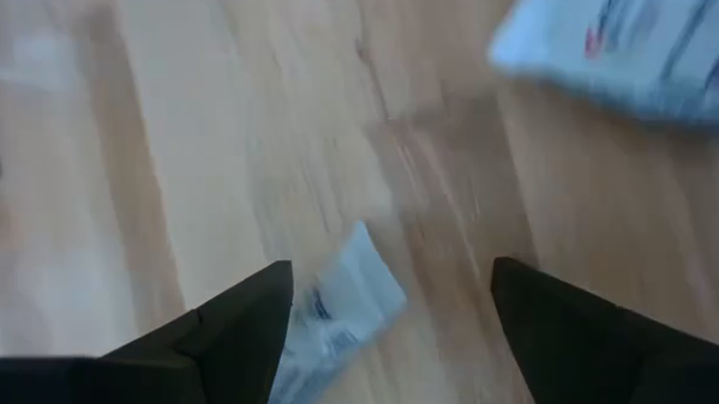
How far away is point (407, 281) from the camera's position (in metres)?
0.120

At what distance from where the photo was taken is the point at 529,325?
0.286 feet

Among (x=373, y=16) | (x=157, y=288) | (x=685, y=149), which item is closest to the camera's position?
(x=685, y=149)

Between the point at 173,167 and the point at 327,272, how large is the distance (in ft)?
0.253

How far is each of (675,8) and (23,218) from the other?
0.868ft

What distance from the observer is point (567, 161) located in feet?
0.335

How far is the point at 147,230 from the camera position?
162mm

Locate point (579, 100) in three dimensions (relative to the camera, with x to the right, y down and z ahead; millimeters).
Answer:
(57, -27, 100)

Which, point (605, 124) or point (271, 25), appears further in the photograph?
point (271, 25)

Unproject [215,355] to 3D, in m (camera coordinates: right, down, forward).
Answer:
(-0.023, 0.024, 0.062)

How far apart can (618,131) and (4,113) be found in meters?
0.265

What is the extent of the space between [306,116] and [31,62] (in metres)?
0.154

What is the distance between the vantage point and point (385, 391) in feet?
0.410

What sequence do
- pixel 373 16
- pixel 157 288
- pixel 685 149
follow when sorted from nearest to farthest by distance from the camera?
pixel 685 149
pixel 373 16
pixel 157 288

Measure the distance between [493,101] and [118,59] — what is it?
15.3cm

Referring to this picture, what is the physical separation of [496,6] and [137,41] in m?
0.139

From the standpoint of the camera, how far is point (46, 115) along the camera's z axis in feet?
0.600

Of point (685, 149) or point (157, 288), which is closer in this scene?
point (685, 149)

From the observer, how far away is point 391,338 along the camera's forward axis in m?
0.123

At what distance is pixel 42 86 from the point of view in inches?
7.19

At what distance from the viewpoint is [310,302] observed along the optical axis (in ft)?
0.436

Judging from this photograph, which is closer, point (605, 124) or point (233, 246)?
point (605, 124)

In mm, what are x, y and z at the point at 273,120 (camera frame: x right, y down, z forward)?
(-30, -28, 135)
